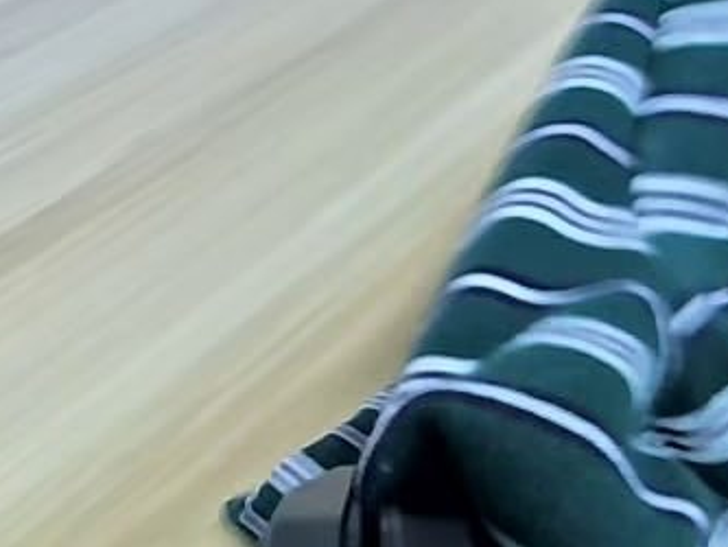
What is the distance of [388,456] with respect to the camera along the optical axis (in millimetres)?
76

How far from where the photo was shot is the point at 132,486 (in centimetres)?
20.6

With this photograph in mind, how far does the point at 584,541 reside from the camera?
0.064m

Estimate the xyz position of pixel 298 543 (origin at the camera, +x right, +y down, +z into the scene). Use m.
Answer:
(-0.007, 0.029, 0.066)

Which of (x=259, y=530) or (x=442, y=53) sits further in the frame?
(x=442, y=53)

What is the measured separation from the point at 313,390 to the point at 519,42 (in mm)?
261

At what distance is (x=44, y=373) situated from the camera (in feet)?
0.827

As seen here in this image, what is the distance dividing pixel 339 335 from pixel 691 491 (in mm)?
128

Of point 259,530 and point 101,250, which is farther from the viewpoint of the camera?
point 101,250

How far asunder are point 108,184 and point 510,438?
1.063ft

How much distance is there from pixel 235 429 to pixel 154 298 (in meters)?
0.084

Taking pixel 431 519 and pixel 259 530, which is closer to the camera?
pixel 431 519

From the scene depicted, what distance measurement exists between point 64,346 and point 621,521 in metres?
0.246

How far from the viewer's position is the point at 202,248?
0.300 metres

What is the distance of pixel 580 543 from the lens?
0.064 m

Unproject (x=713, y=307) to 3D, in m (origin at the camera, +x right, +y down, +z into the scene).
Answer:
(0.108, 0.011, 0.210)

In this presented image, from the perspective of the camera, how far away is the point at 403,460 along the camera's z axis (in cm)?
7.5

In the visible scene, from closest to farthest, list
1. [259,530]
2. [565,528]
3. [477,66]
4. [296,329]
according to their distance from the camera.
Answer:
1. [565,528]
2. [259,530]
3. [296,329]
4. [477,66]

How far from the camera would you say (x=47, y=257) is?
31.0cm

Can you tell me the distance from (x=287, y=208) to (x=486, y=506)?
0.256 metres

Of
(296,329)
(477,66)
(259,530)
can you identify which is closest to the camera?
(259,530)

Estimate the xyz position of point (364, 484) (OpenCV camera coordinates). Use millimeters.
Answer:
(0, 25, 77)

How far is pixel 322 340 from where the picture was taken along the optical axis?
0.247 m
